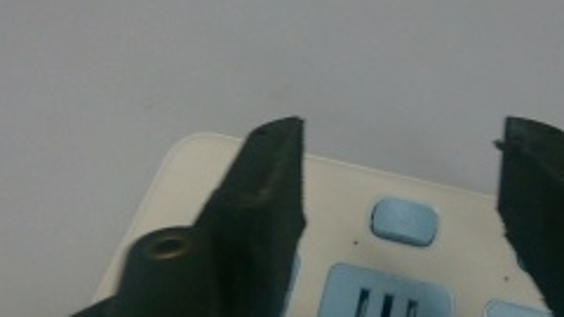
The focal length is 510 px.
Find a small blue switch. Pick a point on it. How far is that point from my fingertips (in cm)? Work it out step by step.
Where the fingertips would meet: at (399, 158), depth ≈ 11.2 cm
Small blue switch: at (405, 219), depth ≈ 14.7 cm
Forward = object depth - fingertip depth = 14.7 - 11.2 = 3.5 cm
Right of the fingertips ≈ 0.5 cm
Down from the fingertips ≈ 2.0 cm
Straight-line distance = √(forward² + right² + down²) = √(3.5² + 0.5² + 2.0²) = 4.1 cm
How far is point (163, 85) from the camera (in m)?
0.206
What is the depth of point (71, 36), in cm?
21.8
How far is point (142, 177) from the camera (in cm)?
18.3
